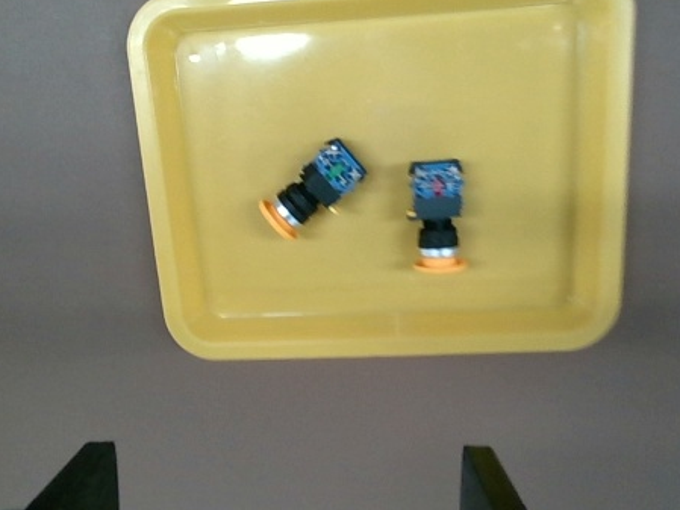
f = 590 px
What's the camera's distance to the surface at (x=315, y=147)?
42.9 centimetres.

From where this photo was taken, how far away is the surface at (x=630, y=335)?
44.5 centimetres.

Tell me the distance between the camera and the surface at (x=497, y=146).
41.9 centimetres.

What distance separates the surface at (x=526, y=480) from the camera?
48.1 centimetres.

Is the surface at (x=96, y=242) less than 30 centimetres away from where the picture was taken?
No.

